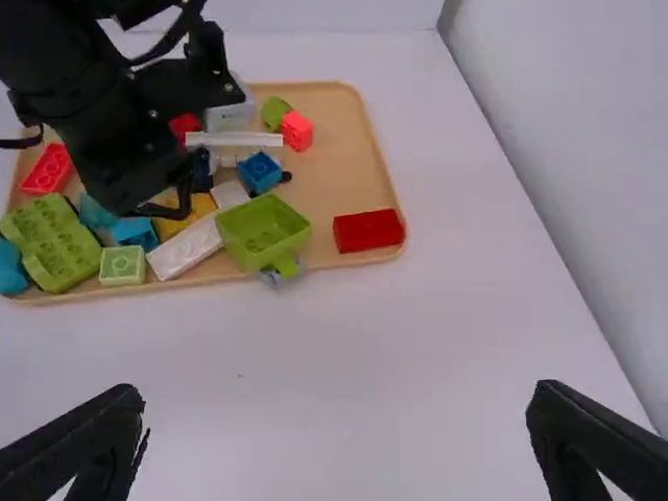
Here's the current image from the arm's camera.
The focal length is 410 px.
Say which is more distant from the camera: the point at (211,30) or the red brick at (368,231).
the red brick at (368,231)

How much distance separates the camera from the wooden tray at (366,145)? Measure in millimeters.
488 mm

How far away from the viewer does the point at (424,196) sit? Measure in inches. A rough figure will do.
18 in

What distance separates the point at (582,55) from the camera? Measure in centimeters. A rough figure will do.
41 cm

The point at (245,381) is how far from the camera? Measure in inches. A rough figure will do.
13 in

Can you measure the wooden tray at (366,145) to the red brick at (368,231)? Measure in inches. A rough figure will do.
6 in

